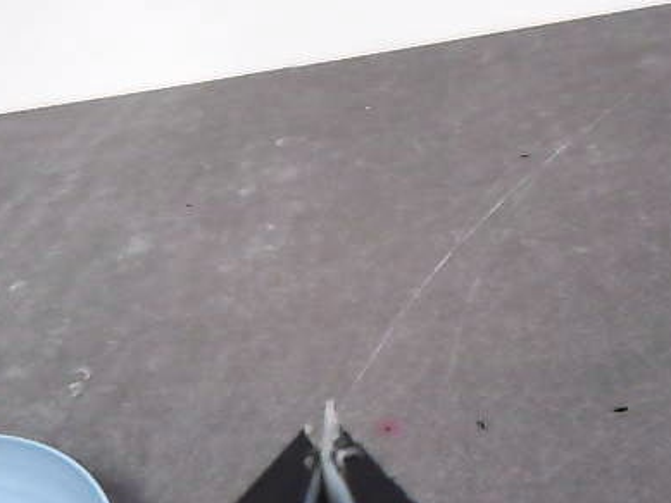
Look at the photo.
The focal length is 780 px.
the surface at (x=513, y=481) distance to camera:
10.8 in.
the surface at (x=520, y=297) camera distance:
14.6 in.
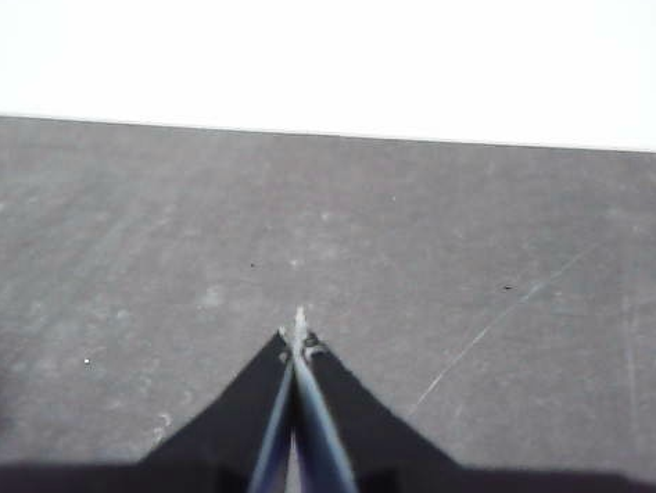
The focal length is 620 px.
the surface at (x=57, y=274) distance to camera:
21.5 in.
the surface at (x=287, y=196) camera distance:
26.1 in.
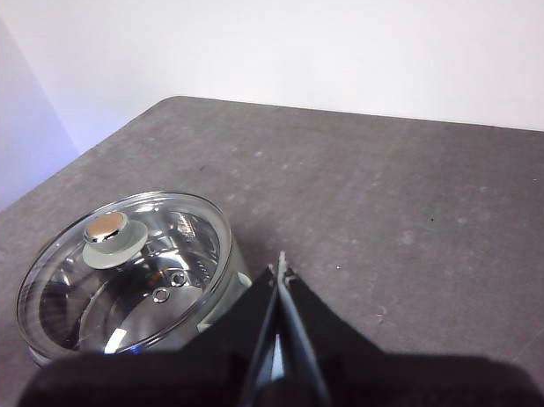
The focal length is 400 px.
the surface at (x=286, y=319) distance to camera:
4.4 in.
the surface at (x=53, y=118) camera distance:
58.3 in.
